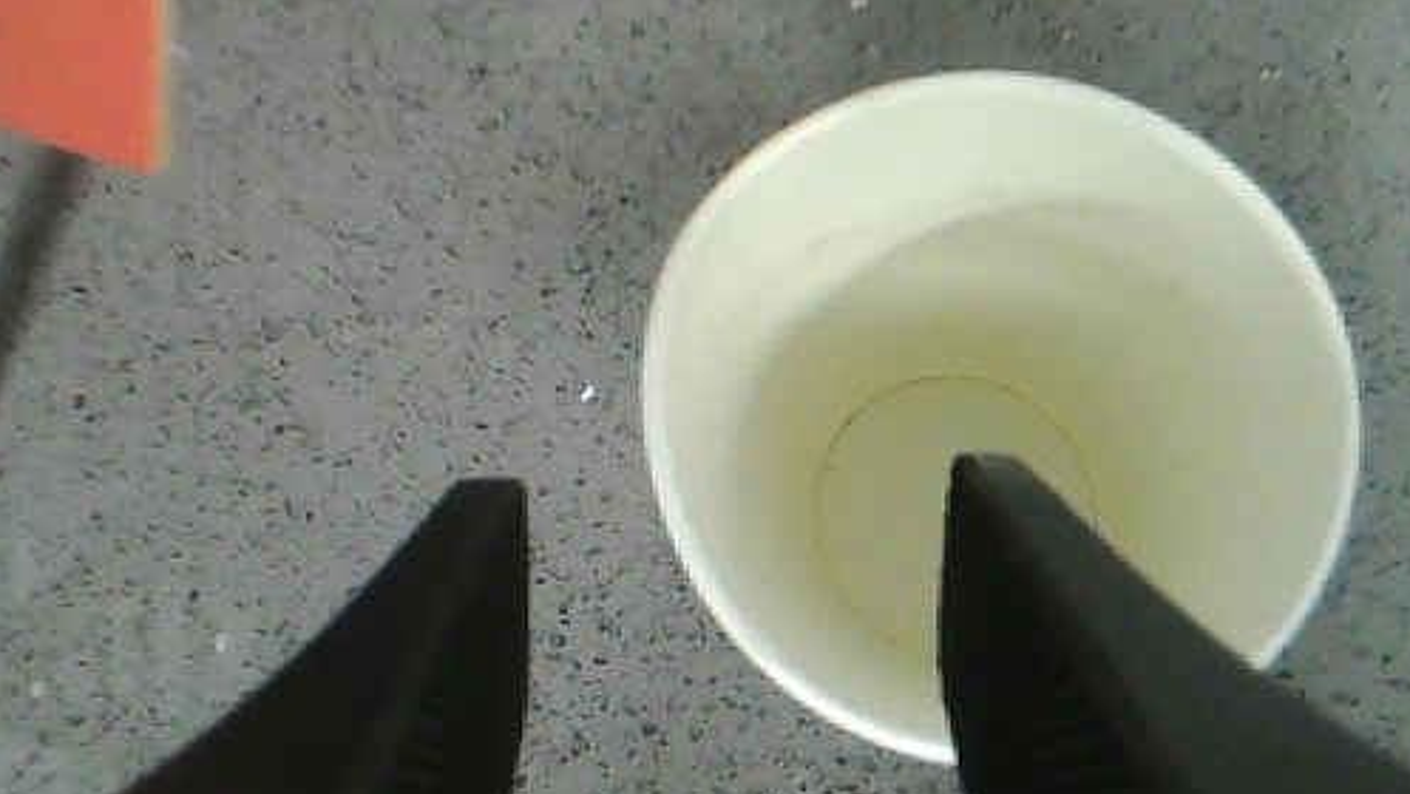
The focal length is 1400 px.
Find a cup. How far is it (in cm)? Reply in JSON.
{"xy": [1008, 265], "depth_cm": 22.9}
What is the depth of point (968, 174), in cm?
21.2
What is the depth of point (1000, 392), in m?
0.294
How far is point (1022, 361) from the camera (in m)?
0.262
